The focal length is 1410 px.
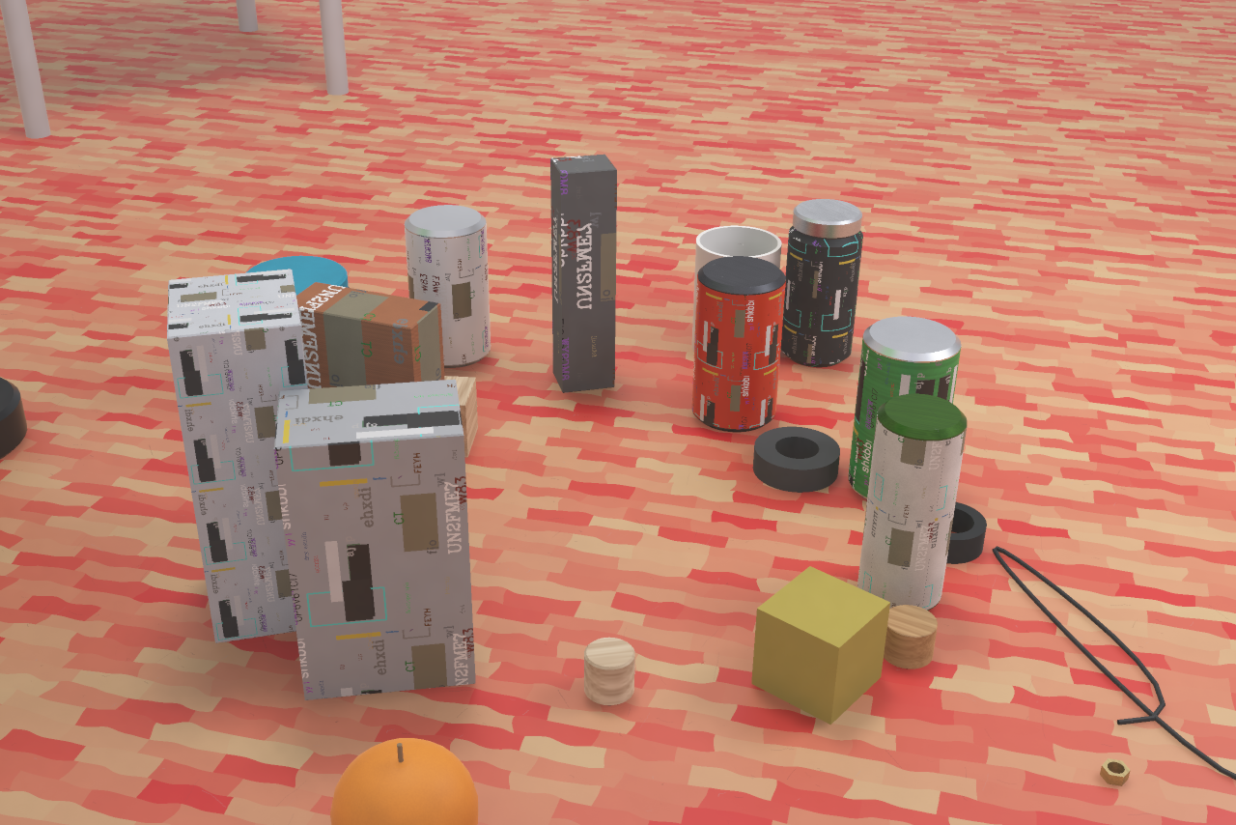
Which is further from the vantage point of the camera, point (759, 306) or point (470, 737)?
point (759, 306)

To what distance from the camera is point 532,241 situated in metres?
1.421

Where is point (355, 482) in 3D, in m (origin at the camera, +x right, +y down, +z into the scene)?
(-0.139, 0.037, 0.746)

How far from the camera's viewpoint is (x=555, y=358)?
3.777 ft

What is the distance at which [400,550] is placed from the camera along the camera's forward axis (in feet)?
2.528

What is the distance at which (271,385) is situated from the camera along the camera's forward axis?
0.783 meters

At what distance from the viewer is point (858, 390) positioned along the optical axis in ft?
3.216

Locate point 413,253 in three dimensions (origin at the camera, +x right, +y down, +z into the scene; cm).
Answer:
(-16.4, -12.8, 113.3)

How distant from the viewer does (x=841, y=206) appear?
3.777ft

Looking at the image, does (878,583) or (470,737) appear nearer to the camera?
(470,737)

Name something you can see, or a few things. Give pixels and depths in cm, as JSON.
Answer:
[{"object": "can", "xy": [738, 343], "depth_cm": 104.6}, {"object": "box", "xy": [234, 437], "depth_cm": 79.2}]

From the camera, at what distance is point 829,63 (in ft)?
6.648

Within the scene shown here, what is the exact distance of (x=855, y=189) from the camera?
5.136 ft

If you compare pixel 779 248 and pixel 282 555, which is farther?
pixel 779 248

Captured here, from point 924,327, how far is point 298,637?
1.538ft

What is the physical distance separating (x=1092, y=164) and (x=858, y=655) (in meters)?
1.042

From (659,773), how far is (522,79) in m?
1.350

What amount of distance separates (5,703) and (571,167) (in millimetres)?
536
